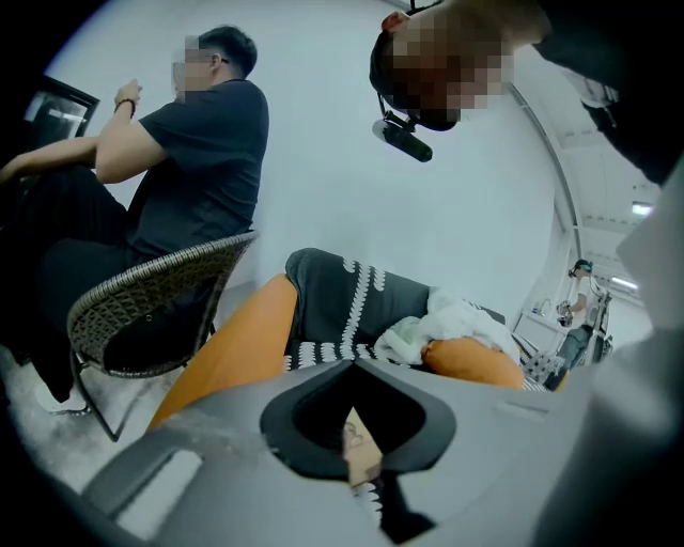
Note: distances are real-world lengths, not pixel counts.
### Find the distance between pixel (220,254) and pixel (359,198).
50.2 centimetres.

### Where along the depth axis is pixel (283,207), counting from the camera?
51.9 centimetres.

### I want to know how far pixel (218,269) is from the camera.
23.1 centimetres.

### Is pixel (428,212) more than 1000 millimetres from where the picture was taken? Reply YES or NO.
NO.

